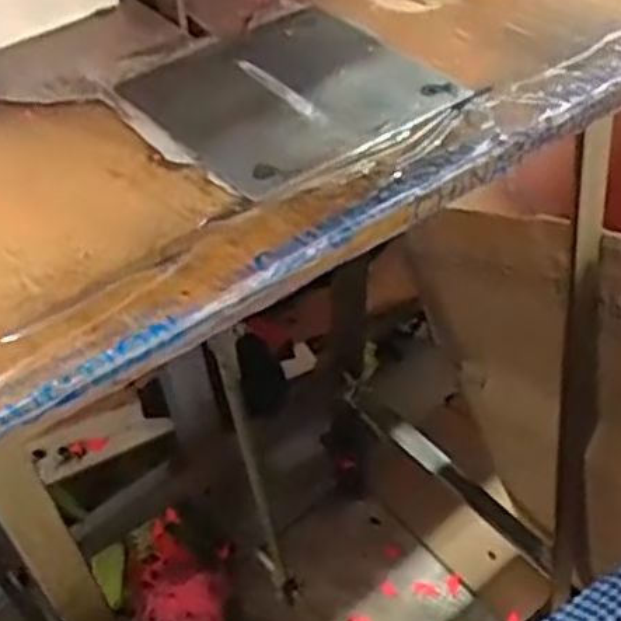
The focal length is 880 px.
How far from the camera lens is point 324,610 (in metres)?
1.065

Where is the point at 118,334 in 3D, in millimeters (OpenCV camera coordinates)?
(-71, 9, 328)

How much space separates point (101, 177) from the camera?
40.7 cm

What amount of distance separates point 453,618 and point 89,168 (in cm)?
81.4

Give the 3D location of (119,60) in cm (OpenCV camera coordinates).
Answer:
(-10.1, -13.1, 48.6)

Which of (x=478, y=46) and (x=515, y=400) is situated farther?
(x=515, y=400)

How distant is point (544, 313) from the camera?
747 millimetres

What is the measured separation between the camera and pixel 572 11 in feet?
1.584

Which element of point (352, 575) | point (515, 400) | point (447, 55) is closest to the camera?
point (447, 55)

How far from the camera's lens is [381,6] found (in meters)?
0.512

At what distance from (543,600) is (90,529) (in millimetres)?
535

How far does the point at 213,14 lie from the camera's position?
0.522 m

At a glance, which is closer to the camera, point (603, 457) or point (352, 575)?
point (603, 457)

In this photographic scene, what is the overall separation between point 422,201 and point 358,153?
3.8 cm

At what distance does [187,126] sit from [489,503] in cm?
61.3

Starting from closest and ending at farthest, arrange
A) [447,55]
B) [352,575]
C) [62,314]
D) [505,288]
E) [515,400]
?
[62,314], [447,55], [505,288], [515,400], [352,575]

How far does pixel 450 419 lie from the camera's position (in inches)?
49.77

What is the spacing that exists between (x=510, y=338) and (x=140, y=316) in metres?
0.529

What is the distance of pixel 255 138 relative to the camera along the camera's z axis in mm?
416

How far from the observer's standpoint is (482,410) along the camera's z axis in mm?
895

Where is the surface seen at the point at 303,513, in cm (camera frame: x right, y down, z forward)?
(-0.9, 26.8, 114.4)

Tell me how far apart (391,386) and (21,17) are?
0.910 meters

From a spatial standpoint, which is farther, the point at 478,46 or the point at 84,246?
the point at 478,46
